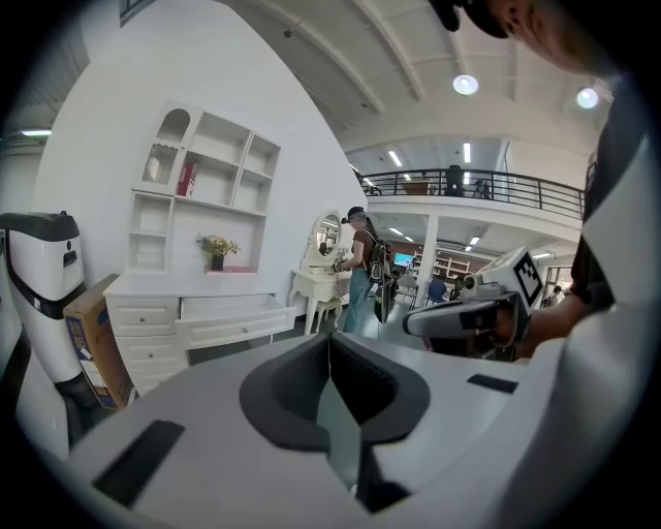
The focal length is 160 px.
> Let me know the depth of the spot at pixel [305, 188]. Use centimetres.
Estimated at 172.4 cm.
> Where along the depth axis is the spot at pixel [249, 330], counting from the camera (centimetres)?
67.6 cm.
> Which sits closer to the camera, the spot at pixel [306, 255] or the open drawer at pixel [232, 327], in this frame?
Looks like the open drawer at pixel [232, 327].
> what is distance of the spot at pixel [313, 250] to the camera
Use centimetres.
Its depth is about 194.4 cm.
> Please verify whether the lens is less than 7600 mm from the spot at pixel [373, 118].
Yep
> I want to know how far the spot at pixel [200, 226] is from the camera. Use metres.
Its depth is about 1.047 m.
